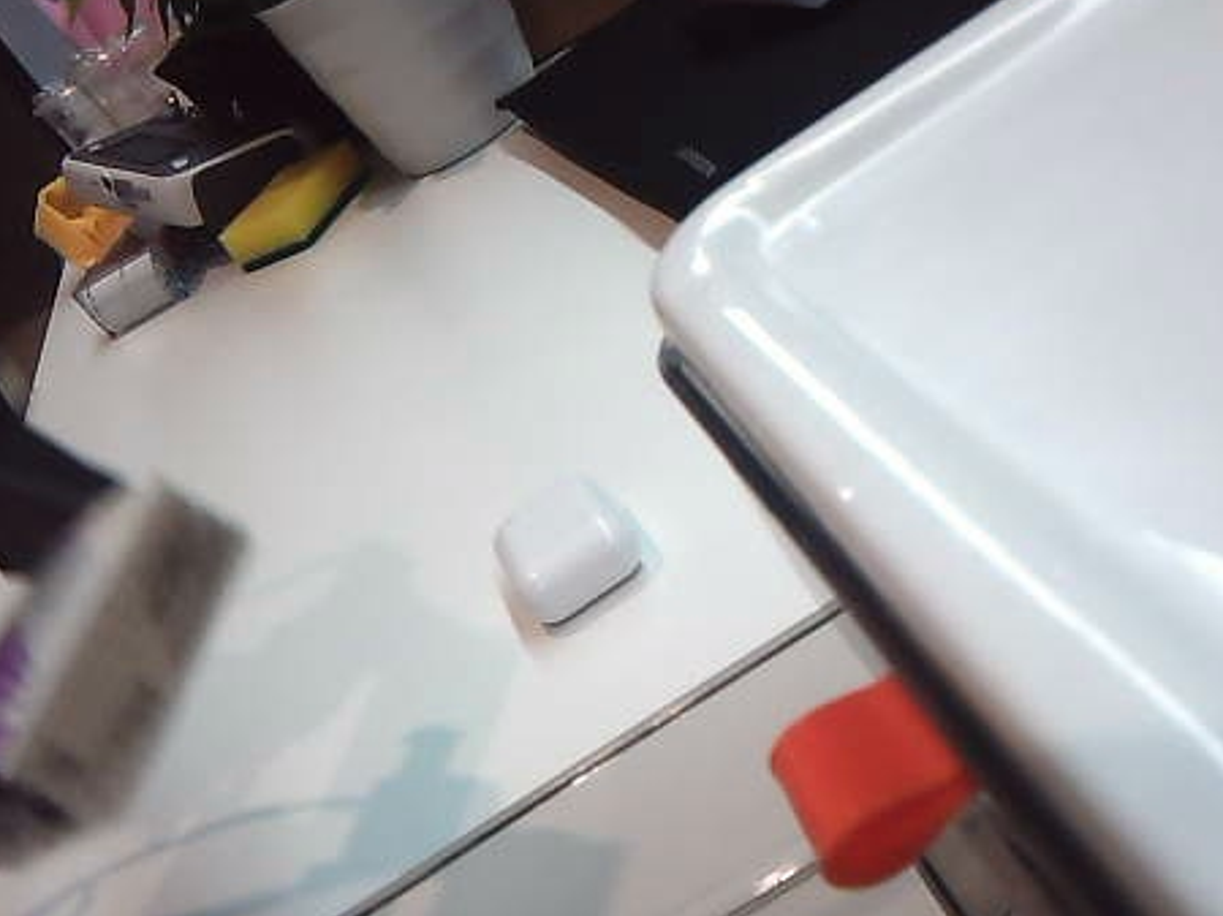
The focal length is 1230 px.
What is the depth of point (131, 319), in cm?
95.1
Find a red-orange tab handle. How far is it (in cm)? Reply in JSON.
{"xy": [873, 781], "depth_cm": 10.9}
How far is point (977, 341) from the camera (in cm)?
10.4
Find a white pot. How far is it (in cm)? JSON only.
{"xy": [414, 47], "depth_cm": 79.2}
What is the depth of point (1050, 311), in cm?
10.2
